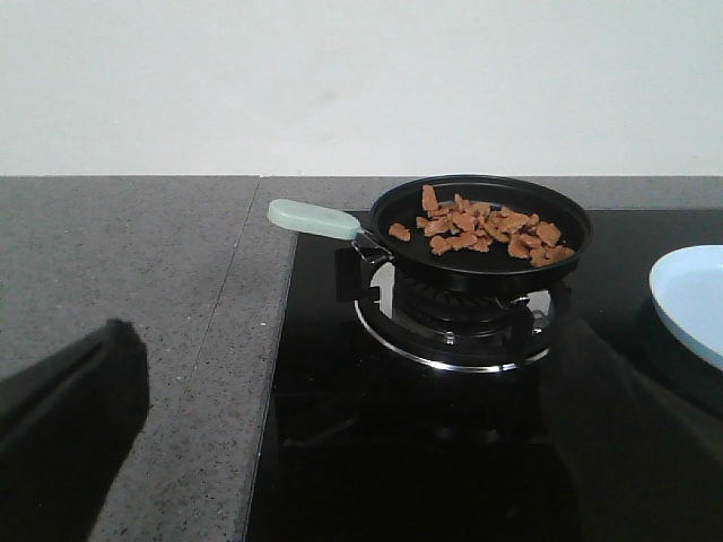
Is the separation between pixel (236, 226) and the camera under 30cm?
No.
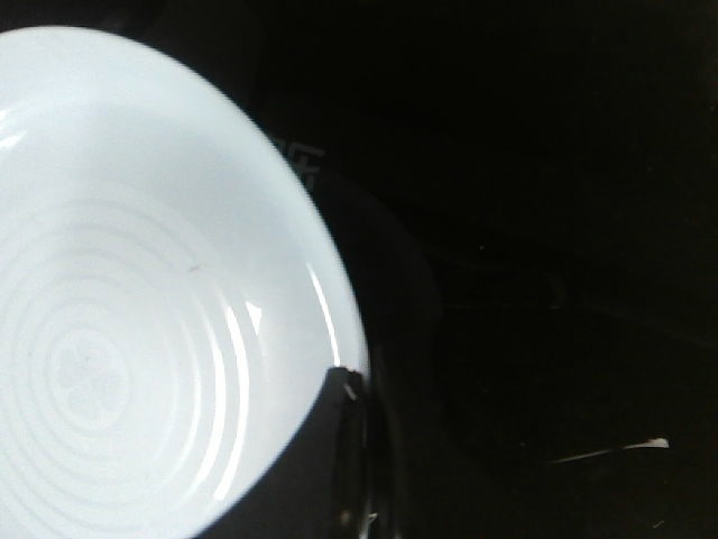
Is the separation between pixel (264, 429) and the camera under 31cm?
Yes.
